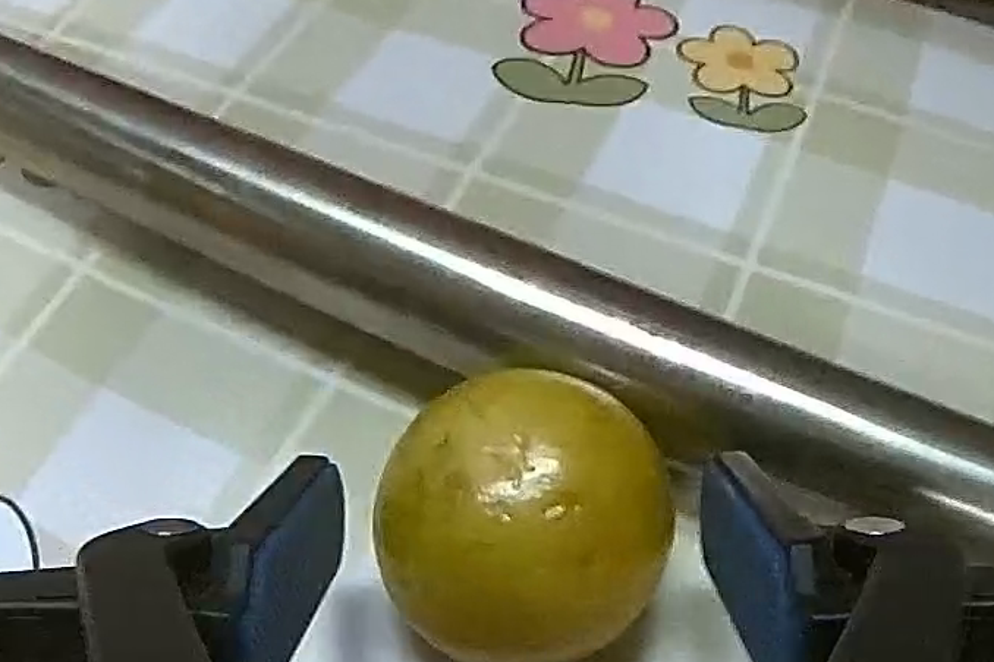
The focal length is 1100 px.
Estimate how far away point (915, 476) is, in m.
0.174
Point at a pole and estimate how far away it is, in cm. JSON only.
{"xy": [425, 245], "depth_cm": 20.5}
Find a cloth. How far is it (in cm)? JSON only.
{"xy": [279, 311], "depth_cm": 22.6}
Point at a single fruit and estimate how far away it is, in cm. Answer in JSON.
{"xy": [524, 538], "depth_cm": 15.5}
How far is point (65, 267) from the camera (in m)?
0.233
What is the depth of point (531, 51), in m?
0.284
